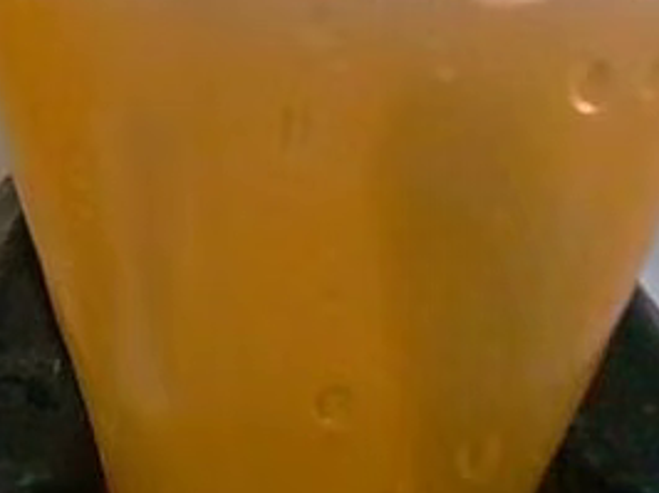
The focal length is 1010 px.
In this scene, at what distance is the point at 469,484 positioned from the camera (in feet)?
0.208

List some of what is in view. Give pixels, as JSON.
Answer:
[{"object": "orange juice bottle", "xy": [355, 273]}]

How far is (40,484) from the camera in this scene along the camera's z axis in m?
0.057

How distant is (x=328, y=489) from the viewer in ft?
0.200

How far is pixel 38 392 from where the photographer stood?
0.059m
